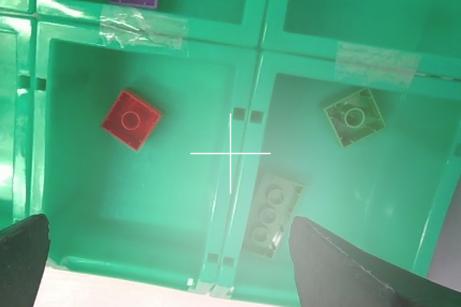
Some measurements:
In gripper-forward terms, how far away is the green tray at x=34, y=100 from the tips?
Approximately 102 mm.
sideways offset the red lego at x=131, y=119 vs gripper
32 mm to the left.
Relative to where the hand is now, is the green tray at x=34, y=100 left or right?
Left.
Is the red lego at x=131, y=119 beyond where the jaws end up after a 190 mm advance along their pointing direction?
No.
